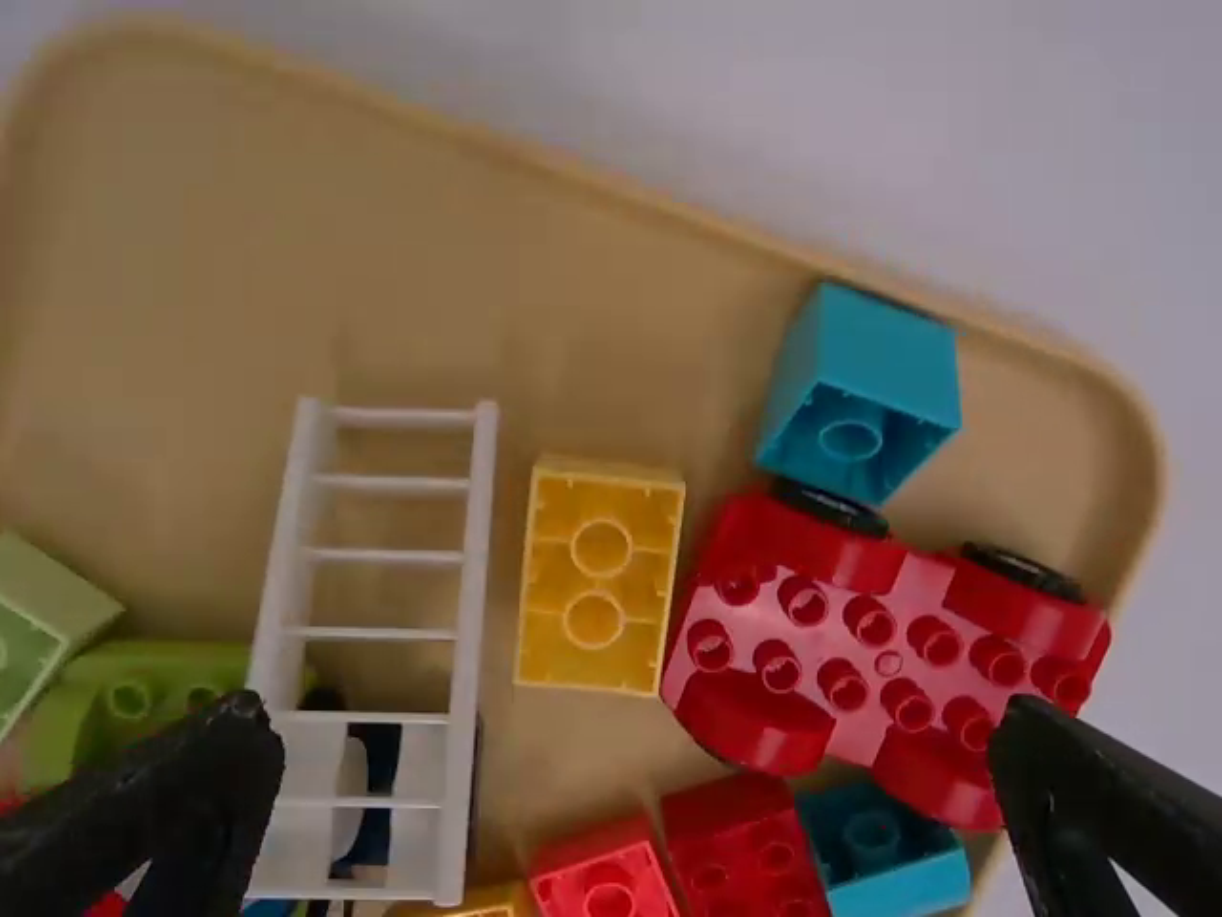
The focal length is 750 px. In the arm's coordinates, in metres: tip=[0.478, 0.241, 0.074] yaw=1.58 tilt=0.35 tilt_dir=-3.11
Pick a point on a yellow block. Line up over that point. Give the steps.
Yellow block: pixel (596, 579)
Spot straight below the gripper: (633, 588)
Error right in the image ≈ -0.008 m
Error up in the image ≈ 0.002 m
Image right, in the arm's axes = (cos(yaw), sin(yaw)) = (cos(1.58), sin(1.58)) = (-0.009, 1.000)
Image up, in the arm's axes = (-sin(yaw), cos(yaw)) = (-1.000, -0.009)
Move = error right * image right + error up * image up = -0.008 * (-0.009, 1.000) + 0.002 * (-1.000, -0.009) = (-0.002, -0.008) m
New position = tip + move = (0.478, 0.241) + (-0.002, -0.008) = (0.476, 0.233) m
Distance to move = sqrt((-0.002)^2 + (-0.008)^2) = 0.008 m
Lined up before the move (within 0.02 m)? 0.008 < 0.02, so yes
